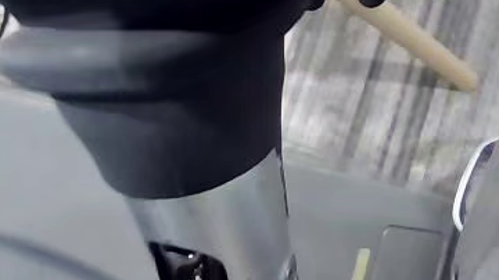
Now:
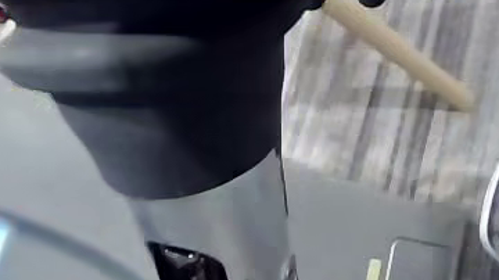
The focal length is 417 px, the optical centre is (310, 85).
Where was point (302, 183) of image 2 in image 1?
[291, 177]
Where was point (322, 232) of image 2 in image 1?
[310, 224]
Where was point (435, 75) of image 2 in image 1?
[438, 54]
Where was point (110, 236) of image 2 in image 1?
[84, 242]
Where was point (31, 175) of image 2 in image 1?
out of view
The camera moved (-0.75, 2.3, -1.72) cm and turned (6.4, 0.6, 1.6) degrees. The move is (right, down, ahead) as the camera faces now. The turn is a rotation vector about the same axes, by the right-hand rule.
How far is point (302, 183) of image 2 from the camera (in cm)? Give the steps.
Match in image 1: (291, 177)
Lens distortion: small
Corrected for the turn = (291, 177) rotated by (-6.4, -0.6, -1.6) degrees = (289, 228)
Parallax in y = 228 - 183 = 45 px
Pixels from centre = 228 - 85 = 143 px
Depth = (focal length * move down - pixels from centre * move ahead) / parallax = (417 * 2.3 - 143 * (-1.72)) / 45 = (959.1 - (-245.96)) / 45 = 1205.06 / 45 = 26.8 cm
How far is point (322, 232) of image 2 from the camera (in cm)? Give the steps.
Match in image 1: (310, 224)
Lens distortion: small
Corrected for the turn = (310, 224) rotated by (-6.4, -0.6, -1.6) degrees = (310, 278)
Parallax in y = 278 - 232 = 46 px
Pixels from centre = 278 - 85 = 193 px
Depth = (focal length * move down - pixels from centre * move ahead) / parallax = (417 * 2.3 - 193 * (-1.72)) / 46 = (959.1 - (-331.96)) / 46 = 1291.06 / 46 = 28.1 cm
